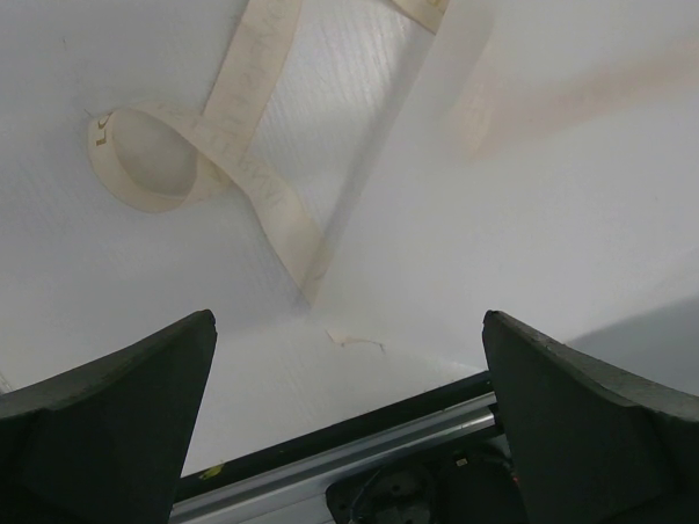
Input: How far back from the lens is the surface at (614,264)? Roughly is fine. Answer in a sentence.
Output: The surface at (614,264) sits about 29 cm away.
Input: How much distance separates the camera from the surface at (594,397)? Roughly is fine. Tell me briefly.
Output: About 8 cm.
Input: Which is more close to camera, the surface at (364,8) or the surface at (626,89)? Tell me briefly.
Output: The surface at (364,8).
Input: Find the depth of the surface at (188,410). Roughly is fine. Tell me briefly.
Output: Looks like 12 cm.
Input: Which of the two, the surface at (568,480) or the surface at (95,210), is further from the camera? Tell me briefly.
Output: Probably the surface at (95,210).
